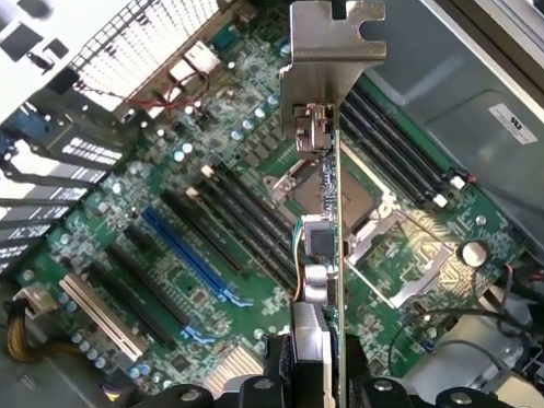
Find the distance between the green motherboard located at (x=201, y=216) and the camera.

The depth is 353 mm.

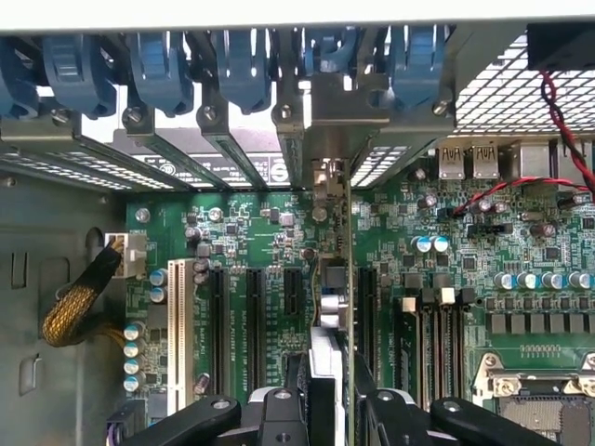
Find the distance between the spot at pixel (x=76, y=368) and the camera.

The depth is 175 mm.

